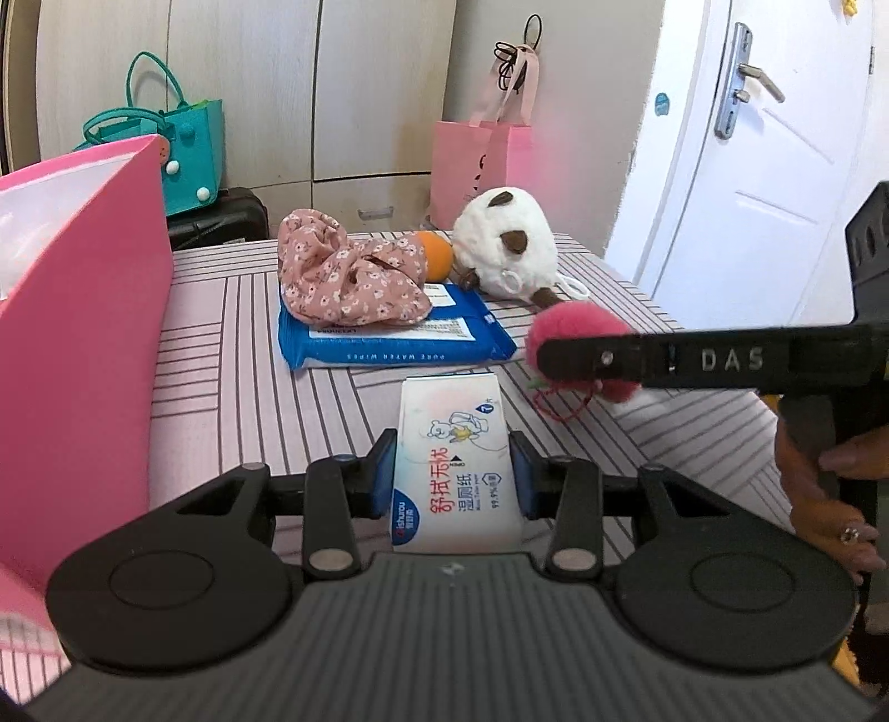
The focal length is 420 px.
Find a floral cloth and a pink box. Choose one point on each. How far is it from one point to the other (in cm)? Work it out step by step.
Floral cloth: at (338, 279), depth ~ 19.3 cm
Pink box: at (121, 276), depth ~ 14.1 cm
Difference in the image plane ~ 9.3 cm
Depth difference = 19.3 - 14.1 = 5.2 cm
Total distance = sqrt(difference in the image plane**2 + depth difference**2) = sqrt(9.3**2 + 5.2**2) = 10.7 cm
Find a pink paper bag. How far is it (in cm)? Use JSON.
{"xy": [479, 154], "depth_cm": 76.2}
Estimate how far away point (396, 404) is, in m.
0.204
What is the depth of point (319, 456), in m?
0.171
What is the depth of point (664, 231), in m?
0.610
